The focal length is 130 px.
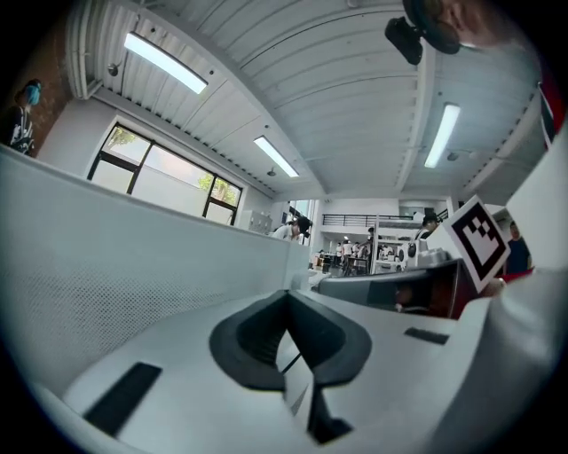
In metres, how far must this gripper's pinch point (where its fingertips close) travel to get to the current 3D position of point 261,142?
2.22

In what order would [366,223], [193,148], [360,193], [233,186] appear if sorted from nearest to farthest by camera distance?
[193,148] < [360,193] < [233,186] < [366,223]

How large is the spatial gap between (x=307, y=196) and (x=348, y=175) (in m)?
1.38

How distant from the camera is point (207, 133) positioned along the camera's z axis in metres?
2.10

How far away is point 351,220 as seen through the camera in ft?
15.66

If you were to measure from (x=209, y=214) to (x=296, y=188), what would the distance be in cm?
267.3

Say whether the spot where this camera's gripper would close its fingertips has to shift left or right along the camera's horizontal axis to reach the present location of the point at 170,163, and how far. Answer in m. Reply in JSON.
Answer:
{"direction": "left", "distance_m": 2.406}

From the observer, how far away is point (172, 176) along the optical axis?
7.330ft

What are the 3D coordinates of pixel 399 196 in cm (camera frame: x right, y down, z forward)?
(288.6, -74.9, 273.9)

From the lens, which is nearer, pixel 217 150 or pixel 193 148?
pixel 193 148

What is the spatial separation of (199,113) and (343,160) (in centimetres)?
282.3

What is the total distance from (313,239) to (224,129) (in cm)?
408.2

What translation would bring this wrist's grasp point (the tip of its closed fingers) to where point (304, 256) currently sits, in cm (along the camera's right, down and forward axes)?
(3.1, 0.8, 15.3)

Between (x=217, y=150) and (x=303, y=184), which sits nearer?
(x=217, y=150)

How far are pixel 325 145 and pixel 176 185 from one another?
122.11 inches

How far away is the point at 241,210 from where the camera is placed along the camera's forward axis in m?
3.62

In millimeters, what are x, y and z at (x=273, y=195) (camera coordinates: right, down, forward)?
(-401, -1067, 4591)

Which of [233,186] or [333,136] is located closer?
[333,136]

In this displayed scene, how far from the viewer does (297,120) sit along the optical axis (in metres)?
1.72

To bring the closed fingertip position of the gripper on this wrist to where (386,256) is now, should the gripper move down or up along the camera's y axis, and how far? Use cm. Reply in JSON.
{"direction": "down", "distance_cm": 62.2}

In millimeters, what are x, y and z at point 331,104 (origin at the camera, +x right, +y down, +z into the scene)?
(611, -1618, 1358)

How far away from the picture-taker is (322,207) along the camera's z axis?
499.8 cm

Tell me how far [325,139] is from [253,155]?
1.59m

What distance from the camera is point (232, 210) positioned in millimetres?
3677

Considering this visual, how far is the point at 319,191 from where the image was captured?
3805mm

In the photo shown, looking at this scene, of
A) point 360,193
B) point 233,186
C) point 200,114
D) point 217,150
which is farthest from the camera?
point 233,186

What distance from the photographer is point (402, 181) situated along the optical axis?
7.407 ft
